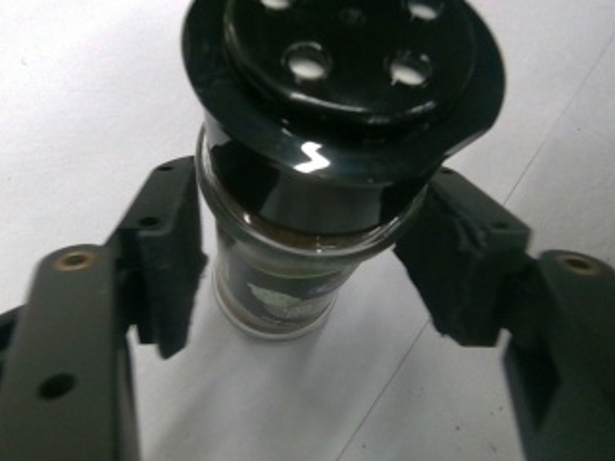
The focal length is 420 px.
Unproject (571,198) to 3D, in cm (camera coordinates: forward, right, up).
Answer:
(18.2, 11.0, 1.3)

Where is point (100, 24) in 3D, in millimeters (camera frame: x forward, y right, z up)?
(184, -95, 95)

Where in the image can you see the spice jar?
(291, 260)

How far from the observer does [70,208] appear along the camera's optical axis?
5.69 inches

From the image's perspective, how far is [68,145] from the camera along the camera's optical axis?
0.510ft

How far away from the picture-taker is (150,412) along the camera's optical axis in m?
0.121

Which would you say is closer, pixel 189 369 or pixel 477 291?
pixel 477 291

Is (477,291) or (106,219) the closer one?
(477,291)

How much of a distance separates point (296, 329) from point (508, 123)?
14.3 cm

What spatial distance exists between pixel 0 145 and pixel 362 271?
0.477 ft

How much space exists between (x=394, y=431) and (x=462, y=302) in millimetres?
82

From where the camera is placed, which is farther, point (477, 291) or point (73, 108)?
point (73, 108)

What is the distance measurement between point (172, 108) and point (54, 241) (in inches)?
2.78

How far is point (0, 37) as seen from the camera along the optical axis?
0.172 meters

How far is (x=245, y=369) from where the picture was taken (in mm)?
131

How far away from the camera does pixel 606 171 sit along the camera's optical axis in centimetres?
19.2

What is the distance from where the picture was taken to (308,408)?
130 mm

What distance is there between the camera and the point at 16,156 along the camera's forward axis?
0.150 metres
